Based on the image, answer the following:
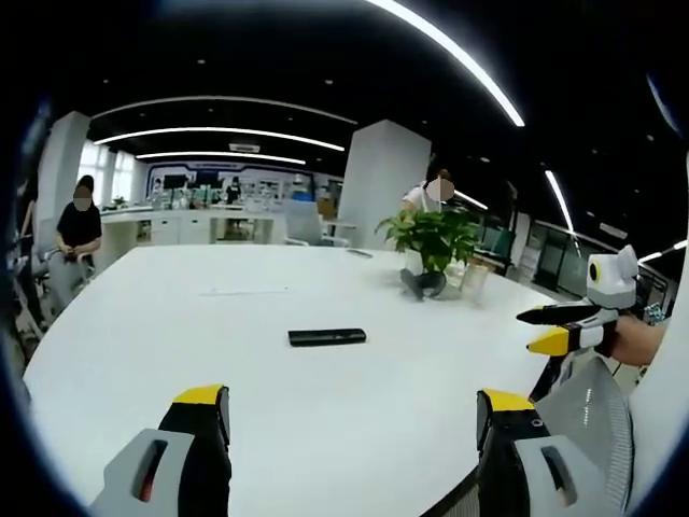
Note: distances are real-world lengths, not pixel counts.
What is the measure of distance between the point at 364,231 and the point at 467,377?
2.721 meters

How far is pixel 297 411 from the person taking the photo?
25.0 cm

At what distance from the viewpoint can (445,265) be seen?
75.2 centimetres

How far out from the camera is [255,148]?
13.320 ft

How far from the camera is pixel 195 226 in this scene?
6.295 ft

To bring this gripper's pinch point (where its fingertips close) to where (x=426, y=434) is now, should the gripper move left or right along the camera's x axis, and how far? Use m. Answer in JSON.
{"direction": "right", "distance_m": 0.096}

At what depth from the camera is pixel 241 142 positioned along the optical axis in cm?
384.0

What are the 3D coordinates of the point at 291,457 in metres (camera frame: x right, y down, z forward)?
(-0.070, 0.196, 0.182)

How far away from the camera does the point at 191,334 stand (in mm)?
332

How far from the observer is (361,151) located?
2.996 metres

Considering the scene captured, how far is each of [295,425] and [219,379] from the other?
0.133 m

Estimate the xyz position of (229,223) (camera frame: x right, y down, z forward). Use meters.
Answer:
(-2.315, -0.977, 3.650)

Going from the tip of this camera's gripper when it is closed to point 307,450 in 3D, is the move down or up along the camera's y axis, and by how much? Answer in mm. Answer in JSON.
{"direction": "down", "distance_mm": 144}

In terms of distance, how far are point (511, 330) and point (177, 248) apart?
1.360 metres

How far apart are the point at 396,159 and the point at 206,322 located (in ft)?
9.788

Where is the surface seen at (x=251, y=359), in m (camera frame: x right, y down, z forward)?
(-0.169, 0.134, 0.325)

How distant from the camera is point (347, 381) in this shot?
1.065 ft

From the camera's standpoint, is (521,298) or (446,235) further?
(521,298)

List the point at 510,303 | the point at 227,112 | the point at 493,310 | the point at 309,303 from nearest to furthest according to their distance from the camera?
the point at 309,303 → the point at 493,310 → the point at 510,303 → the point at 227,112

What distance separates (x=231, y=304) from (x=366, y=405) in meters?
0.380

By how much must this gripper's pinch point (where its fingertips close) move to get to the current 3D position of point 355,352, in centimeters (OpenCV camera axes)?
(0.2, 8.8, 27.6)

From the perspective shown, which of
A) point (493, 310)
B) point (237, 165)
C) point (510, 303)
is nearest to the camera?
point (493, 310)

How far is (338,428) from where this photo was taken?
0.237 m

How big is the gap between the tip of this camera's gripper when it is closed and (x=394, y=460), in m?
0.183

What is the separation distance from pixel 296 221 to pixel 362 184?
4.997ft

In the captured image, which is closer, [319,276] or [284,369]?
[284,369]

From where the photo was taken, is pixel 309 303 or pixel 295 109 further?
pixel 295 109
